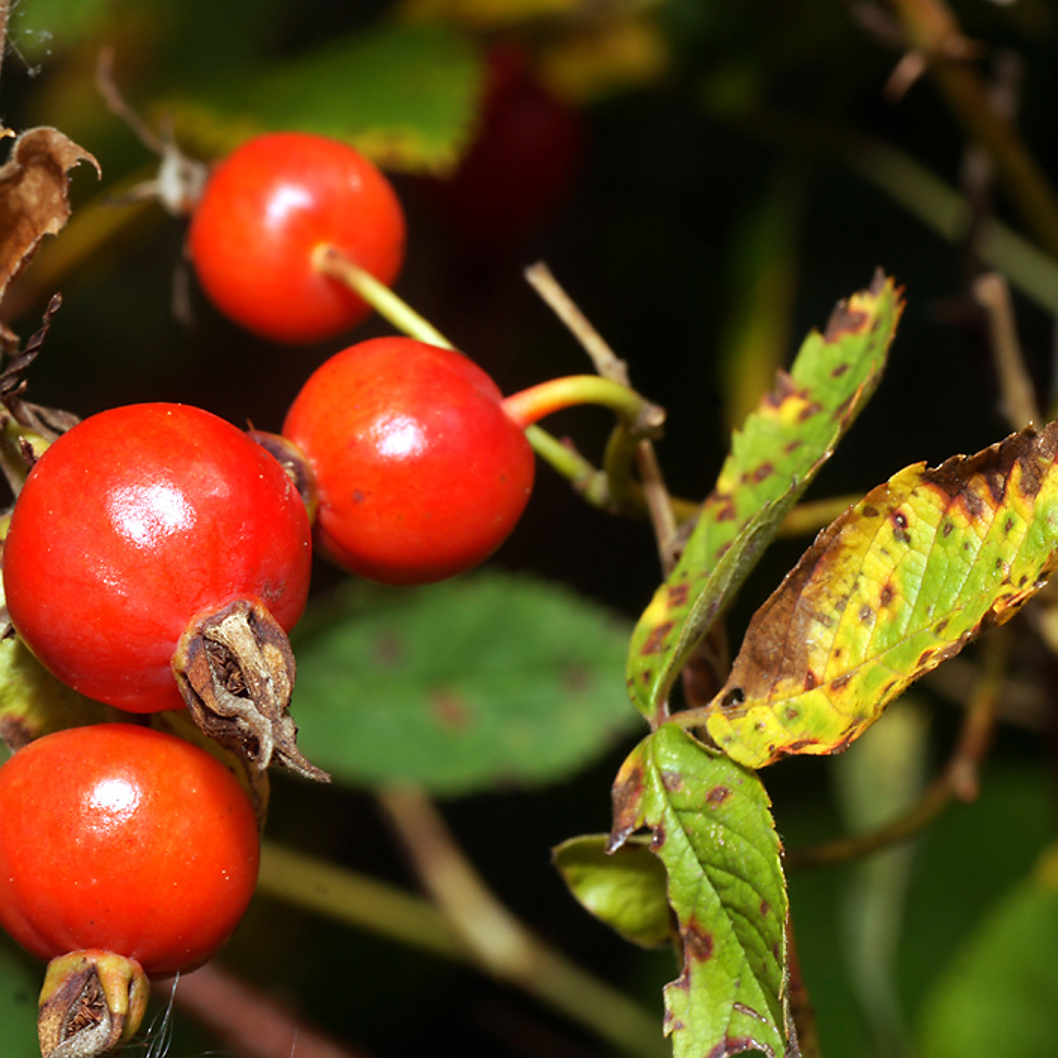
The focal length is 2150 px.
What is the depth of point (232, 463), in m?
0.081
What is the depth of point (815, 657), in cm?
8.4
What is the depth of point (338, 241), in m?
0.103
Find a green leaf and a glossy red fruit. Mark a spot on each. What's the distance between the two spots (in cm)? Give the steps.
Green leaf: at (728, 961), depth: about 8.2 cm
Glossy red fruit: at (148, 546), depth: about 8.0 cm
Gap across the image: about 2.7 cm
Depth gap = 8.2 - 8.0 = 0.2 cm
Straight-line distance = sqrt(gap across the image^2 + depth gap^2) = sqrt(2.7^2 + 0.2^2) = 2.7 cm
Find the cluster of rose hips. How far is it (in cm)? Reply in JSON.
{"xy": [215, 607], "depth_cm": 8.0}
